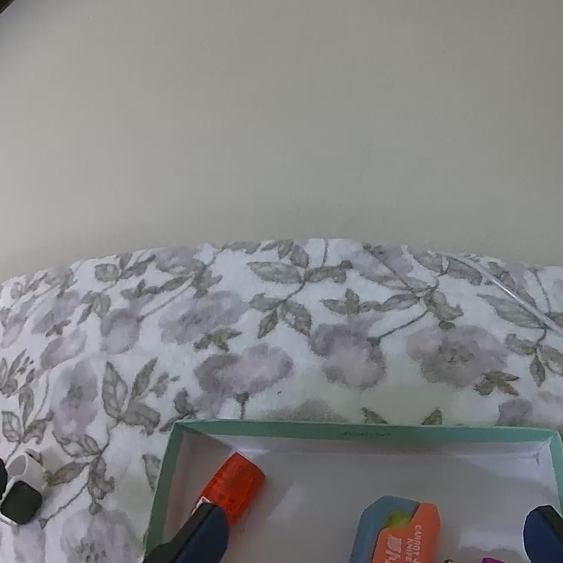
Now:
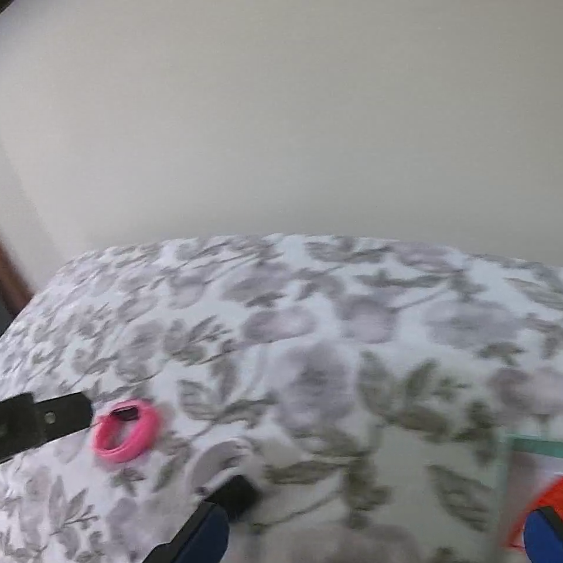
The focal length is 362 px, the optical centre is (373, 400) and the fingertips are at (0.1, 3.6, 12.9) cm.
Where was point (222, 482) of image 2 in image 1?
[9, 489]
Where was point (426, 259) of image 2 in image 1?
[180, 261]
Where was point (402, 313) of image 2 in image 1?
[147, 319]
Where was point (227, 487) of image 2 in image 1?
[14, 492]
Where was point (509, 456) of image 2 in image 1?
[176, 440]
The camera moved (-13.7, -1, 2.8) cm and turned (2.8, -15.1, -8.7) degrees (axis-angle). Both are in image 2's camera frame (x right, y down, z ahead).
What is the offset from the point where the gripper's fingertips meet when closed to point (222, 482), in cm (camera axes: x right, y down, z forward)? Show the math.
Same point in image 1: (9, 489)
Lens distortion: too large to triangulate
Depth ≈ 18.6 cm
Right of the camera ≈ -8.4 cm
Down from the camera ≈ 4.6 cm
From the fingertips = (right, down, depth) − fingertips = (-8.4, 4.6, 18.6) − (0.1, 3.6, 12.9) = (-8.5, 1.0, 5.7) cm
Is that point where the fingertips would close? no
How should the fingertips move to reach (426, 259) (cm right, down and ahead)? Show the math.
Same point in image 1: (180, 261)
Lens distortion: too large to triangulate
Depth ≈ 32.7 cm
Right of the camera ≈ 5.1 cm
Down from the camera ≈ -13.7 cm
From the fingertips = (right, down, depth) − fingertips = (5.1, -13.7, 32.7) − (0.1, 3.6, 12.9) = (5.0, -17.3, 19.8) cm
Is that point where the fingertips would close? no
